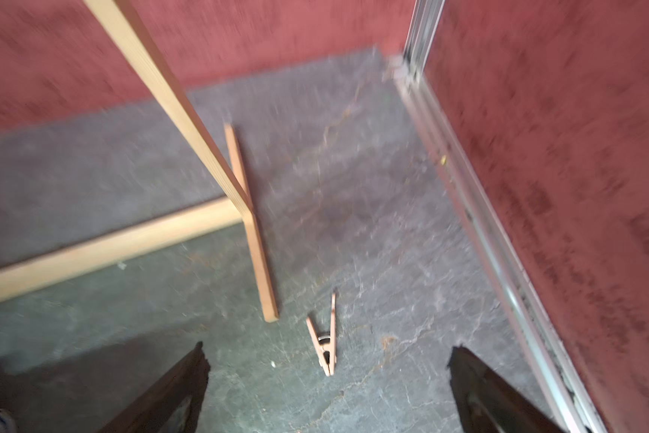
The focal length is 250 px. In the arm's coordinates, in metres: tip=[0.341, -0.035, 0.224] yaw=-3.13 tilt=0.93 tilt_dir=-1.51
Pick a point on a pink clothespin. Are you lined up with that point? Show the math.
Pink clothespin: pixel (327, 342)
Spot straight below the gripper: (339, 358)
Error right in the picture ≈ -0.013 m
Error up in the picture ≈ 0.015 m
Picture right, in the arm's axes = (cos(yaw), sin(yaw)) = (cos(-3.13), sin(-3.13)) = (-1.000, -0.012)
Picture up, in the arm's axes = (-sin(yaw), cos(yaw)) = (0.012, -1.000)
Move = error right × picture right + error up × picture up = -0.013 × (-1.000, -0.012) + 0.015 × (0.012, -1.000) = (0.013, -0.015) m
New position = tip + move = (0.341, -0.035) + (0.013, -0.015) = (0.354, -0.050) m
Distance to move = √(0.013² + (-0.015)²) = 0.01985 m
Lined up (within 0.02 m)? 0.01985 < 0.02, so yes
